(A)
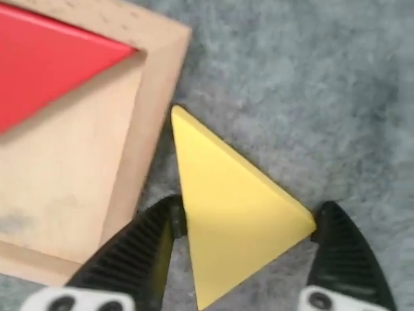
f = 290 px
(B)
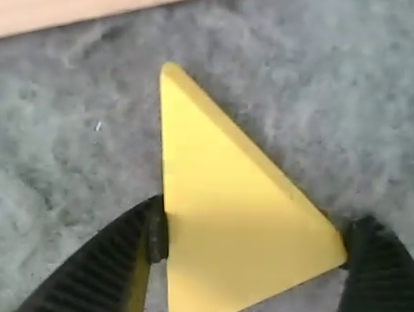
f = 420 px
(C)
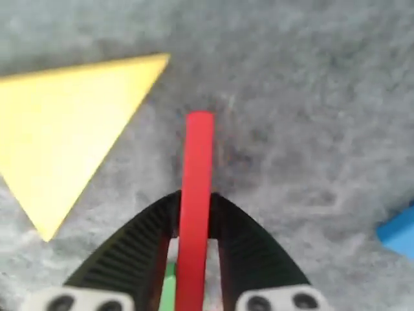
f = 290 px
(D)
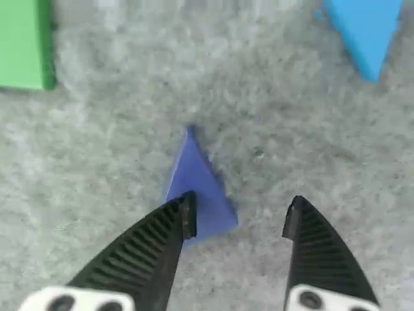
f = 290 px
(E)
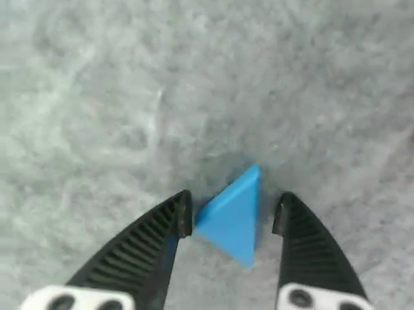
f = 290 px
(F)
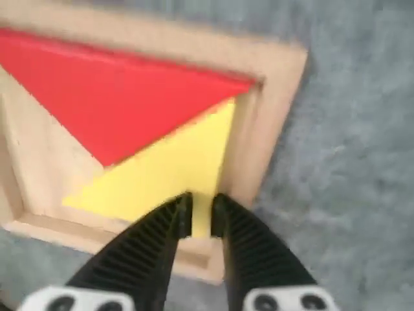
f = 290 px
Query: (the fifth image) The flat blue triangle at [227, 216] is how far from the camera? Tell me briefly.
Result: About 11.6 cm from the camera.
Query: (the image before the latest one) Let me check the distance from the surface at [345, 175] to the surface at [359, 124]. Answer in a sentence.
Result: I get 2.1 cm.
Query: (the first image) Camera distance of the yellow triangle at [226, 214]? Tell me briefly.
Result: Estimated at 11.4 cm.
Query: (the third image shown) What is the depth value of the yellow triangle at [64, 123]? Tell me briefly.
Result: Looks like 11.3 cm.
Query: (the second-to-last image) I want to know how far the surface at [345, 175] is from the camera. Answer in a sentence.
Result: It's roughly 11.4 cm from the lens.
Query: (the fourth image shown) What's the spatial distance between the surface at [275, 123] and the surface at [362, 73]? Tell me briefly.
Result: Approximately 3.5 cm.
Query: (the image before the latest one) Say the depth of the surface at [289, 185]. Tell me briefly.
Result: Close to 11.6 cm.
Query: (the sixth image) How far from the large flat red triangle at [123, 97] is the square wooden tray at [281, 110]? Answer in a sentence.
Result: It's about 5.6 cm.
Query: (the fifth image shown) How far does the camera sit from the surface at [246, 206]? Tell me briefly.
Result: Around 11.3 cm.
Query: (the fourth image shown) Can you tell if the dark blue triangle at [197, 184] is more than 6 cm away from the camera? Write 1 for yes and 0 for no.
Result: 1
